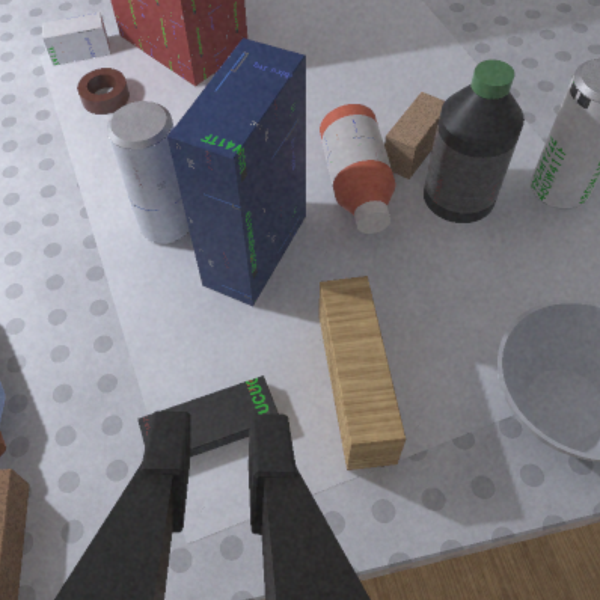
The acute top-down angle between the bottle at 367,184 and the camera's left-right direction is 81°.
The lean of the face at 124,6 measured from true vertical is 0°.
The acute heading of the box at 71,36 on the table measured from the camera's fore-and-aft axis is 77°.
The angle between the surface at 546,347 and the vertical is 37°.
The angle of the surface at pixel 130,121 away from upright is 90°.
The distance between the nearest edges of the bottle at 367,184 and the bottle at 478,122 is 1.2 in.
